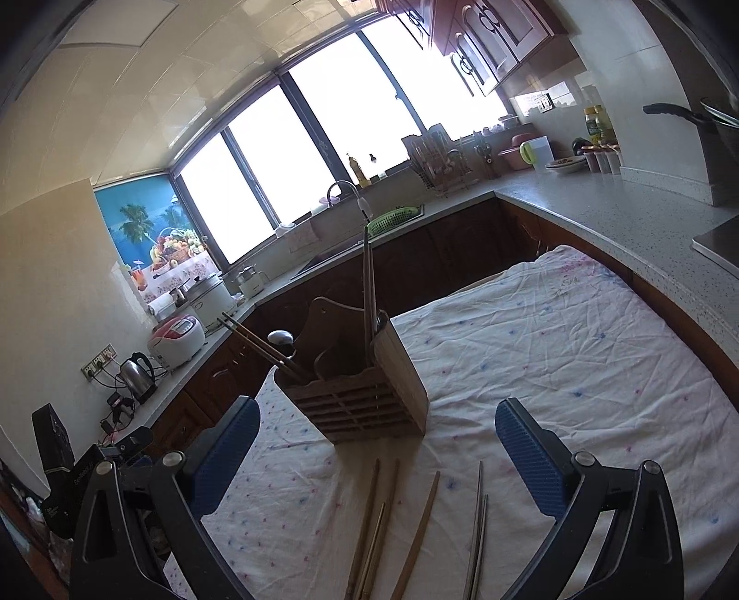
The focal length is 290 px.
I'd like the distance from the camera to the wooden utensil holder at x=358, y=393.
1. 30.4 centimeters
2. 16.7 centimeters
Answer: 1
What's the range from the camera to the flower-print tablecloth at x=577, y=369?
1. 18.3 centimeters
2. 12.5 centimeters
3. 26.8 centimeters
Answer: 3
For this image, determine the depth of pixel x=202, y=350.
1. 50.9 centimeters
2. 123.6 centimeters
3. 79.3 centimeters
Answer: 2
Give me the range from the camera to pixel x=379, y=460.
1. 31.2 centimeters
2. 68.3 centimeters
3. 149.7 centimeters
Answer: 1
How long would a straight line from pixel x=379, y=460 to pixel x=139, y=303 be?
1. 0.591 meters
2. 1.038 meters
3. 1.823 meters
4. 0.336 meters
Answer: 3
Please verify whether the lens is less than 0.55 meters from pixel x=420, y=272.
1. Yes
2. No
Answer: 2
